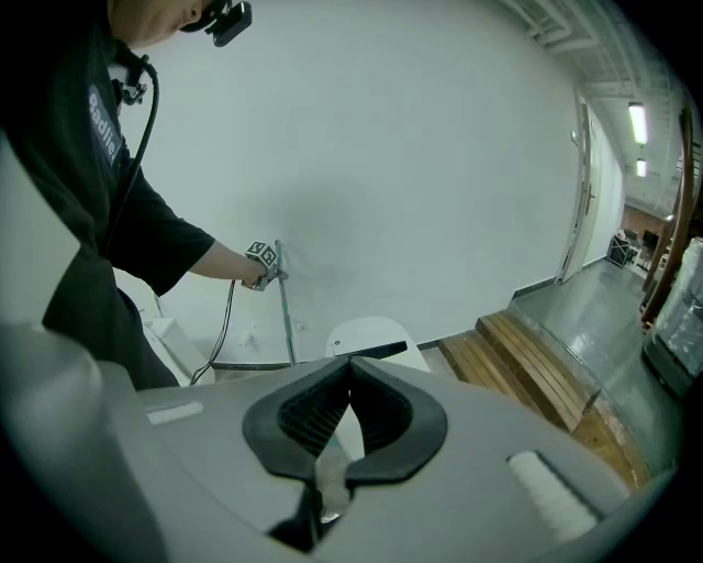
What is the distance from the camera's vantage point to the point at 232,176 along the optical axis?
53.1 cm

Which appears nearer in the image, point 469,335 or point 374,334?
point 374,334

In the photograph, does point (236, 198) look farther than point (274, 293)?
No

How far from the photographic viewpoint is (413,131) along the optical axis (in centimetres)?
53.9

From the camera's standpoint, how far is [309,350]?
0.969 m

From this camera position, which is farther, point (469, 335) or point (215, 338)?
point (469, 335)

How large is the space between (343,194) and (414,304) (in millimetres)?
702

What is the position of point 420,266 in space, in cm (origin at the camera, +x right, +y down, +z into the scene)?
(34.9, -3.7, 82.2)

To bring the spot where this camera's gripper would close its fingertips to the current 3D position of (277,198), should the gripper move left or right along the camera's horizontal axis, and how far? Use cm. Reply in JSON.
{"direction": "left", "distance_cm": 29.6}

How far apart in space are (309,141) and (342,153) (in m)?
0.136

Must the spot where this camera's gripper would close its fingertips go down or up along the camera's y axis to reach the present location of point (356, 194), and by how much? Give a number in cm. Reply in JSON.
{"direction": "up", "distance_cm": 37.8}

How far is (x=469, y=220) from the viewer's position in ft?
2.423

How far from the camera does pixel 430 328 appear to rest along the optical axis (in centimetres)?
103.0

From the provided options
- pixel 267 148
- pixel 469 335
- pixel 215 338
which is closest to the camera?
pixel 267 148

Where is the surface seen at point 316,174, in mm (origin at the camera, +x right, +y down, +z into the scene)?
(-139, -389, 586)

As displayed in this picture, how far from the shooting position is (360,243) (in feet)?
2.405

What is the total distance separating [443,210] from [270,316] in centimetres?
103.0

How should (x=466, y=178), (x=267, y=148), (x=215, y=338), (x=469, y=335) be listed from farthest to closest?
(x=469, y=335)
(x=215, y=338)
(x=466, y=178)
(x=267, y=148)

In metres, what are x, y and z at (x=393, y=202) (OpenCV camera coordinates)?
(0.177, -0.304, 0.670)

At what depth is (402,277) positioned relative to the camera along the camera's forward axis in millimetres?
837

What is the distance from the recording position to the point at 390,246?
29.81 inches

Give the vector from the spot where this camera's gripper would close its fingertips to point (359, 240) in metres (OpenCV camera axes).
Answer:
(0.039, -0.202, 0.619)

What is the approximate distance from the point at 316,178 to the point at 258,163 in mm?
244

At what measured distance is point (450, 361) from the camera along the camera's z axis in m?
0.999

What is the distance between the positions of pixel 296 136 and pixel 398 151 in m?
0.407

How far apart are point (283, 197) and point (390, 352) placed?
2.433 feet

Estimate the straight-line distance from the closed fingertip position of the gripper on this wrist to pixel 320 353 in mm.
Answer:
1017
